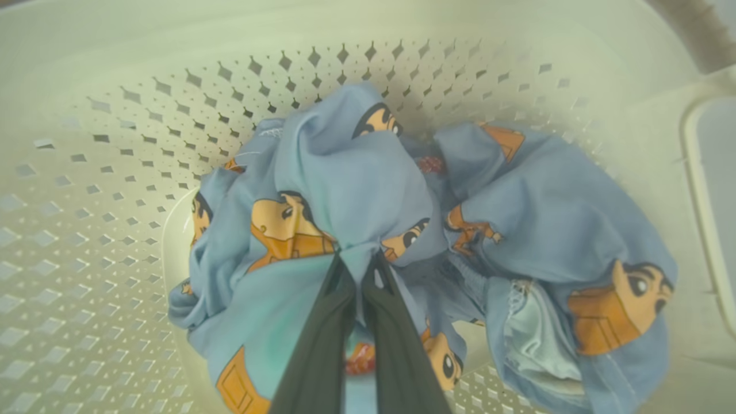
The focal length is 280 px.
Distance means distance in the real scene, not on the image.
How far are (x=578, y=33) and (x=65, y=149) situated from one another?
0.223 meters

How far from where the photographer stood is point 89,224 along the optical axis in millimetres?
125

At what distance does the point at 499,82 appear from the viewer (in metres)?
0.157

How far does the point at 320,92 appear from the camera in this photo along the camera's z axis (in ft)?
0.488

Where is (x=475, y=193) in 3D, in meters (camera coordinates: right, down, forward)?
(0.062, -0.017, 0.164)

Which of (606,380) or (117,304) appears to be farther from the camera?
(117,304)

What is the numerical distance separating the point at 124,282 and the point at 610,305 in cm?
22.5

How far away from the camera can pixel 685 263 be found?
126 mm

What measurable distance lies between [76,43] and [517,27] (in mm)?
177

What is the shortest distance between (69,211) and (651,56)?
10.19 inches

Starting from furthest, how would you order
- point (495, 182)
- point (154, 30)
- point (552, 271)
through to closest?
1. point (495, 182)
2. point (552, 271)
3. point (154, 30)

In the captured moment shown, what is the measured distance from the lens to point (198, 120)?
13.8 cm

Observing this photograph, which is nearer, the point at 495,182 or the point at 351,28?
the point at 351,28

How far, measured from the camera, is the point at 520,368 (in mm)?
143

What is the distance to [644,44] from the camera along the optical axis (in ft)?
0.367

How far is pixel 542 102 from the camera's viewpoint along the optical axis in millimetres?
159

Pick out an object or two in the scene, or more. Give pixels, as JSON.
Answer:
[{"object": "clothes", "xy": [356, 190]}]

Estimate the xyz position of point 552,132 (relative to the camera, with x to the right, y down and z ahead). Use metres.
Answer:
(0.110, -0.054, 0.167)
